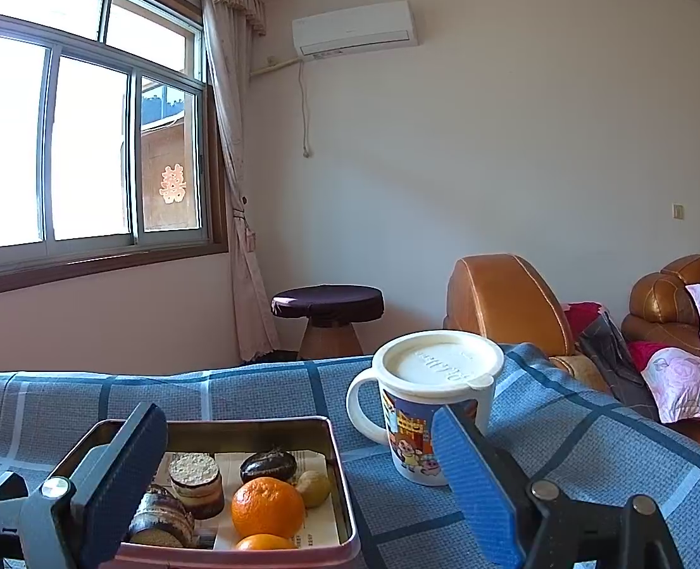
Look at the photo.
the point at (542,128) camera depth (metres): 2.11
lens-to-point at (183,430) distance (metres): 0.28
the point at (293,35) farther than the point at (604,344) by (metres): 1.02
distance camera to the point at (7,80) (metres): 0.91
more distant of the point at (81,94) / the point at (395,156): point at (395,156)
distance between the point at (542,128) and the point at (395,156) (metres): 1.00
